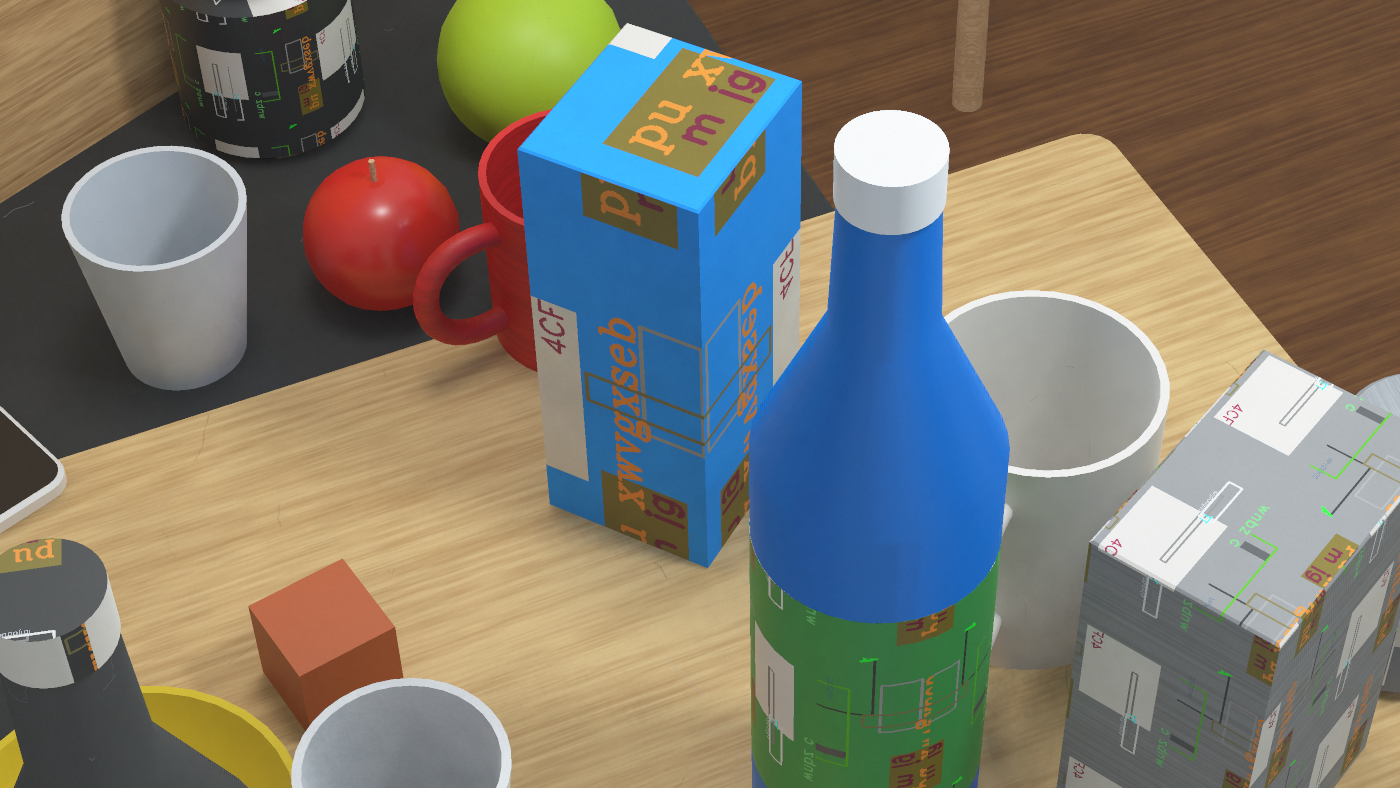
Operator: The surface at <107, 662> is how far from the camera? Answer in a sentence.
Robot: It's 24.4 in away.
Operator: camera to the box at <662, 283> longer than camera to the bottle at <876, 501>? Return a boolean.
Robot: true
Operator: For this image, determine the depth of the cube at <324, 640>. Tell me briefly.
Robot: 36.7 in, roughly.
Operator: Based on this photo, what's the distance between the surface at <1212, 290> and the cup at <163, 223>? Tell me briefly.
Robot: roughly 16.5 in
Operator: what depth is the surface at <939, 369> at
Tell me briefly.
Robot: Approximately 29.5 in.
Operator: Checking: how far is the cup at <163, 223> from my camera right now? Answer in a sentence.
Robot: That's 42.2 in.
